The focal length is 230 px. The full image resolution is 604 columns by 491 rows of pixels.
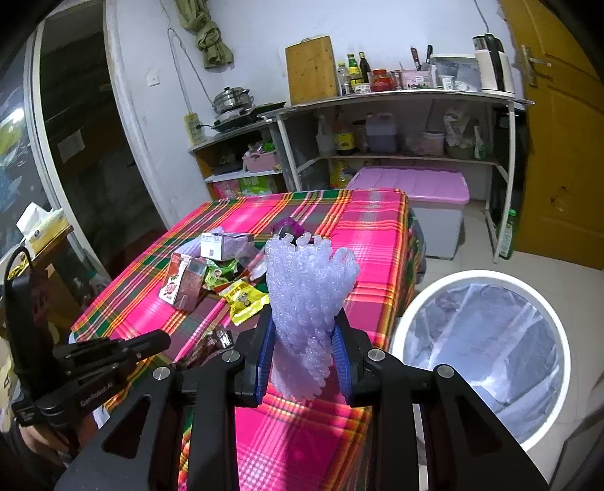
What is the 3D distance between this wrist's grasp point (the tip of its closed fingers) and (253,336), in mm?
42

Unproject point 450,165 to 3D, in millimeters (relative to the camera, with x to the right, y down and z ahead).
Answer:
(790, -464, 977)

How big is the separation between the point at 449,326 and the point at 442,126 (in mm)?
1161

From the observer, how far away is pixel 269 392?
178 mm

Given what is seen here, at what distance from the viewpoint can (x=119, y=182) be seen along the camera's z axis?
2375mm

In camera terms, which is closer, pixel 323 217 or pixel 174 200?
pixel 323 217

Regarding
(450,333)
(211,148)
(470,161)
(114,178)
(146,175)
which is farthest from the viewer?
(114,178)

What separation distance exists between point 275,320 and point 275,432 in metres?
0.12

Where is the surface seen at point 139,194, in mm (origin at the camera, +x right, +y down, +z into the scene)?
(-2334, -864, 2695)

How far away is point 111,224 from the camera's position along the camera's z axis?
2.39 meters

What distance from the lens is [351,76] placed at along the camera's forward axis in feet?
3.18

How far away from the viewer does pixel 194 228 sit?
1.803ft

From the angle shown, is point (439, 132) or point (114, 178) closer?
point (439, 132)

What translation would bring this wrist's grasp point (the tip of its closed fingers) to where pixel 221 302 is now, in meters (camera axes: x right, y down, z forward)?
(-0.107, 0.029, 0.165)

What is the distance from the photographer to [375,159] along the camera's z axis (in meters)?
1.18

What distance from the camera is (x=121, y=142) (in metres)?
2.22

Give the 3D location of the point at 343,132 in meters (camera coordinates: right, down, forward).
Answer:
(0.235, -0.661, 1.132)

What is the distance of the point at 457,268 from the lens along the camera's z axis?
0.86 m

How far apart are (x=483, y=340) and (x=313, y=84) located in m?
1.41

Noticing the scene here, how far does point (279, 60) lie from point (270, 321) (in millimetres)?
1663

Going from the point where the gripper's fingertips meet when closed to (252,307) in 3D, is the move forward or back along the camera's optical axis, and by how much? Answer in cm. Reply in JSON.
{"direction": "forward", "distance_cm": 13.4}

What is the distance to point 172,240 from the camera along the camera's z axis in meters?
0.53

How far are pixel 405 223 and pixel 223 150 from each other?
4.620ft

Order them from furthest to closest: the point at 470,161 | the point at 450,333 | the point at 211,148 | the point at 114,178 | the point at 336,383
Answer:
the point at 114,178
the point at 211,148
the point at 470,161
the point at 450,333
the point at 336,383

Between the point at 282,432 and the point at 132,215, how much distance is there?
3525 millimetres

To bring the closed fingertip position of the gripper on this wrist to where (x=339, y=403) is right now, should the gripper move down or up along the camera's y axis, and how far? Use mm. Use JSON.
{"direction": "down", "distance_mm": 84}
